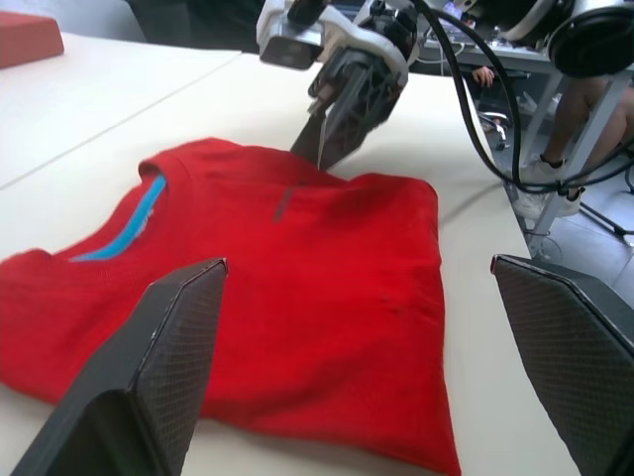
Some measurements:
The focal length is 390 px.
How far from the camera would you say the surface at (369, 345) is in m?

around 0.180 m

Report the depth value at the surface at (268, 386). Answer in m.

around 0.161 m

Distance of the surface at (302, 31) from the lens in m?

around 0.275 m

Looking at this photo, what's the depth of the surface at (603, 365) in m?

around 0.063 m

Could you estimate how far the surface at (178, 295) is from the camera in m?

around 0.072 m

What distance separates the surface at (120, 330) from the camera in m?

around 0.064 m

